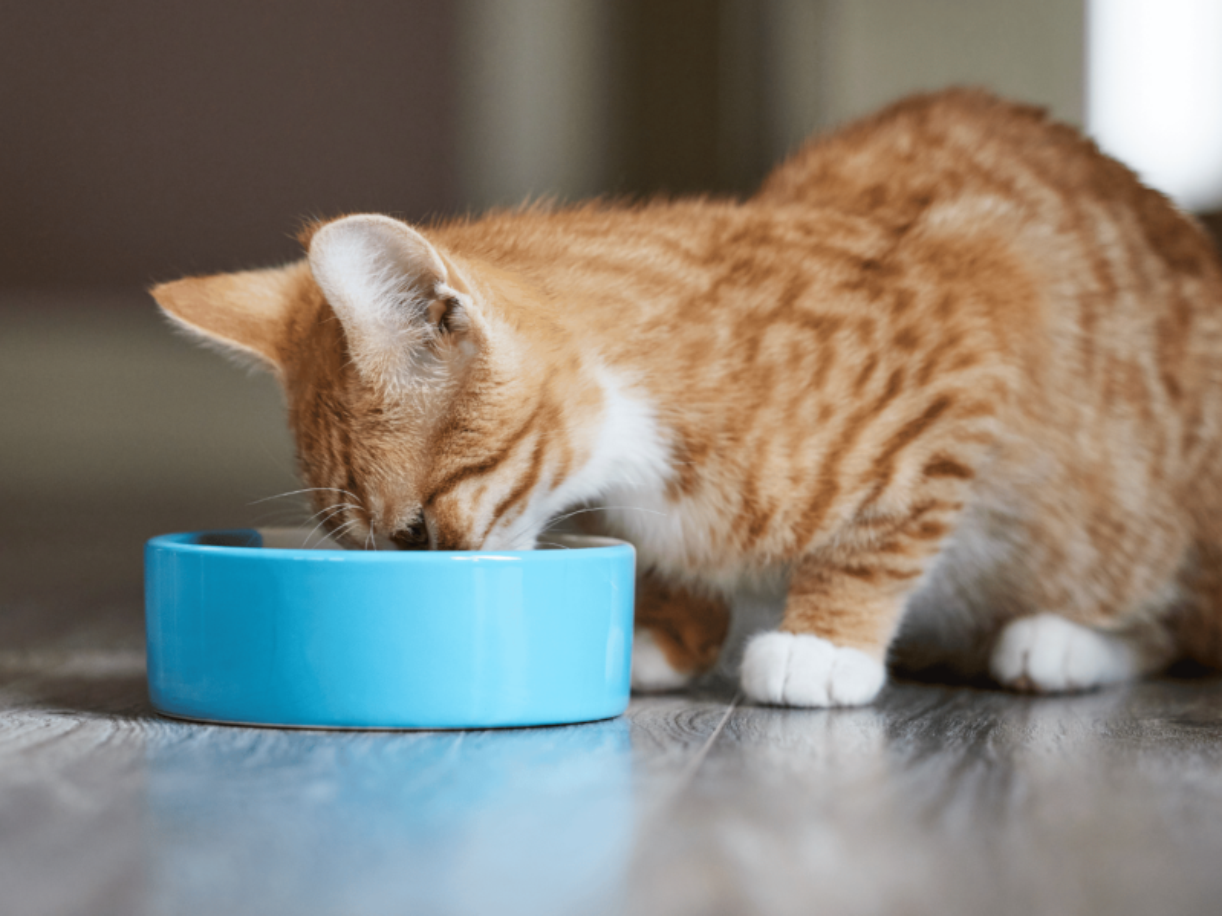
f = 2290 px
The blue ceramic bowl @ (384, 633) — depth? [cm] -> ~58.2 cm.
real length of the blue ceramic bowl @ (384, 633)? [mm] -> ~123 mm.
